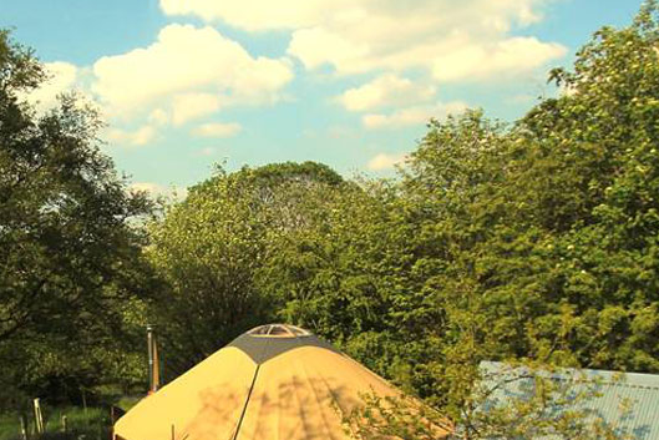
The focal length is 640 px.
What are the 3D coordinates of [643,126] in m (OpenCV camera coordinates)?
(6.65, -1.88, 15.57)

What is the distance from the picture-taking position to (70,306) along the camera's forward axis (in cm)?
1643

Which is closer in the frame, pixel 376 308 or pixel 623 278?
pixel 623 278

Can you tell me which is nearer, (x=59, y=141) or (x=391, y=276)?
(x=59, y=141)

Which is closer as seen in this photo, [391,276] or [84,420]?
[391,276]

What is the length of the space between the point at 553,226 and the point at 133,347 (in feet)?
39.8

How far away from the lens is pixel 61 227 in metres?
15.1

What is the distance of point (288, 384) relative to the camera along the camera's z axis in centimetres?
1269

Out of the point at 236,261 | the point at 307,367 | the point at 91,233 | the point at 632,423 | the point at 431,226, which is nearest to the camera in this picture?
the point at 632,423

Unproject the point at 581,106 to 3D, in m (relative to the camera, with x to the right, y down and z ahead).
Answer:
(5.79, -2.54, 16.84)

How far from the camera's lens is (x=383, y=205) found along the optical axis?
22.2 m

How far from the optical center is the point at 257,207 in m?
38.1

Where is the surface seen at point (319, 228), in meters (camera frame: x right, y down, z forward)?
(-0.49, 0.41, 24.60)

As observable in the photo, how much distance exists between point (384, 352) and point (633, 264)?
299 inches

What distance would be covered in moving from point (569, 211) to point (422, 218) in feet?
17.7

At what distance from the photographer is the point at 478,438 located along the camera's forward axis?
9964 mm

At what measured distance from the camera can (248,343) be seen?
13.9 m

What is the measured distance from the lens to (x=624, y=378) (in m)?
11.1

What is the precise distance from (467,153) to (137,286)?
487 inches

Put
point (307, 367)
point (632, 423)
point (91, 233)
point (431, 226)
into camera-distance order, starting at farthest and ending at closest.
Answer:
point (431, 226) > point (91, 233) > point (307, 367) > point (632, 423)

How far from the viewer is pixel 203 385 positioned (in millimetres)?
12946

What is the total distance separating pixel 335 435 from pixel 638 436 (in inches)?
190

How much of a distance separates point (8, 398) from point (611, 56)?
58.2ft
